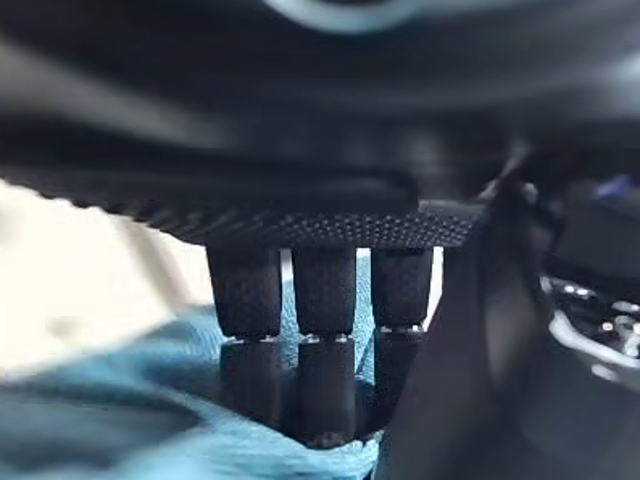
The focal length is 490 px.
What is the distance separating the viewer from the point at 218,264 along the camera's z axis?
11.4 cm

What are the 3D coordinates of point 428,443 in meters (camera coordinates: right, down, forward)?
(0.015, 0.029, 0.065)

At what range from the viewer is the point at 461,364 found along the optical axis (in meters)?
0.060

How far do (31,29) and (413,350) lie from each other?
0.309 ft

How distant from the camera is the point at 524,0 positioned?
0.048 metres

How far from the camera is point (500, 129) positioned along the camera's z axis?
0.190ft

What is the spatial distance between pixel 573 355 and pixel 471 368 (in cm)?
1.3

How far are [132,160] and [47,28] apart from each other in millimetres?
16

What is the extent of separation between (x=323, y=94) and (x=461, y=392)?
0.131ft

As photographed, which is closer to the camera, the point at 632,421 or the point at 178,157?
the point at 632,421

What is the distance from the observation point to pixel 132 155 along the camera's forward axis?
0.067 meters

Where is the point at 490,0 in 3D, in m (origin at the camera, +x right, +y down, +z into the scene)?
(0.017, -0.023, 0.048)

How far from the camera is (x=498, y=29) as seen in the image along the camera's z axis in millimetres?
50

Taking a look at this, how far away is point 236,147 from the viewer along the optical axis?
0.065 metres

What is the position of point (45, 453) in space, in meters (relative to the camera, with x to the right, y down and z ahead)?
(-0.048, 0.038, 0.090)

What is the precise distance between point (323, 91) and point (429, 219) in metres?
0.031

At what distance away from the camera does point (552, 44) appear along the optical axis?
0.163 feet

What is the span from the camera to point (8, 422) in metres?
0.093
